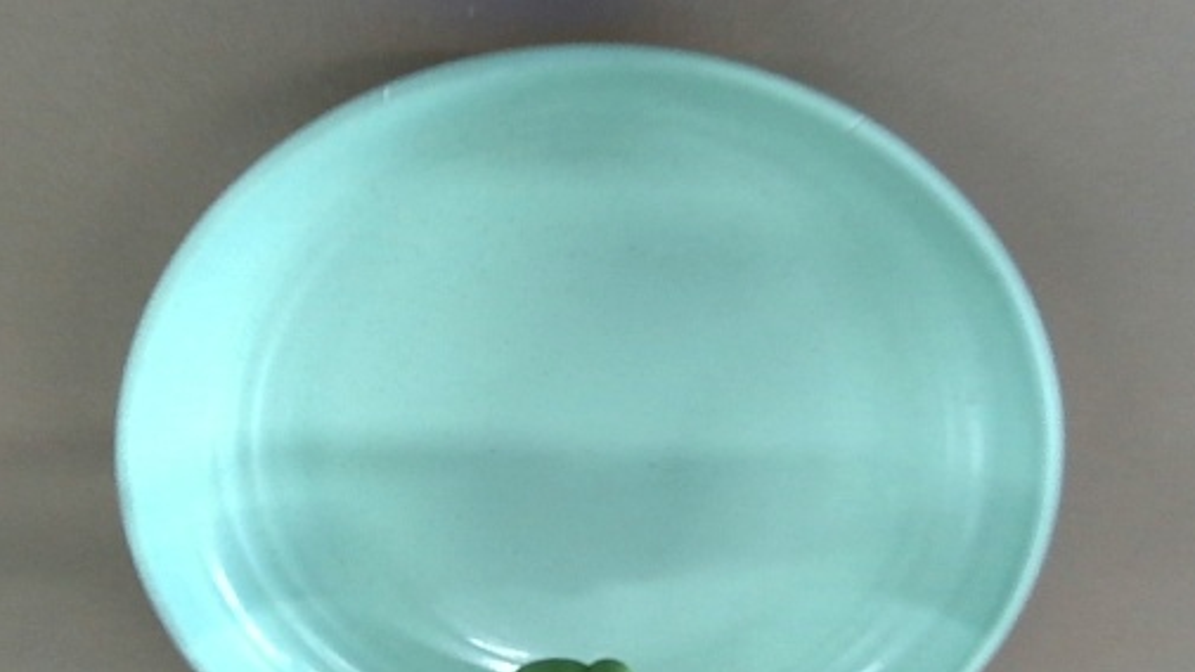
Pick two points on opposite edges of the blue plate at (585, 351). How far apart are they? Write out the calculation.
True size ≈ 18.9 cm
Edge pixels: (122, 399), (1060, 445)
Size in pixels = √((1060 − 122)² + (445 − 399)²) = 939 px
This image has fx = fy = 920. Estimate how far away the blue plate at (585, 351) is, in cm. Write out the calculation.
Depth = focal length × true size / size in pixels = 920 × 18.9 / 939 = 18.5 cm
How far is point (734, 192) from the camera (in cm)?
18.2
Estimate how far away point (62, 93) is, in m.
0.18
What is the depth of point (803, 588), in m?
0.23
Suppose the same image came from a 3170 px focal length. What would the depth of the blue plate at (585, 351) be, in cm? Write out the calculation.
Depth = focal length × true size / size in pixels = 3170 × 18.9 / 939 = 63.8 cm
